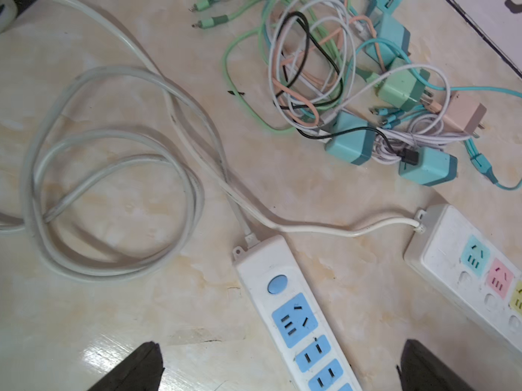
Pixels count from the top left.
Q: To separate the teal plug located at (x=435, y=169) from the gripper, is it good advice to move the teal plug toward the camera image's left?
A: no
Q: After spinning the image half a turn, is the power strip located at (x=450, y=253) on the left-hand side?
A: yes
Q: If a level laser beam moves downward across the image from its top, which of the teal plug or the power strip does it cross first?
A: the teal plug
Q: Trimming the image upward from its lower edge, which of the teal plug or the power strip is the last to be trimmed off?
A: the teal plug
